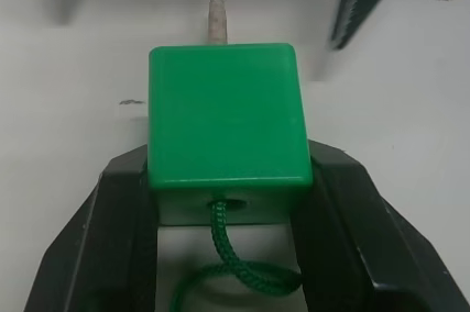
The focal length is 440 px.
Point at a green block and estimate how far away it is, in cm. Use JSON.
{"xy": [228, 135], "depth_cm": 7.6}
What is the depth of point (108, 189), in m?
0.071
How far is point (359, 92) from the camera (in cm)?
11.0
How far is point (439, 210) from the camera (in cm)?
9.5
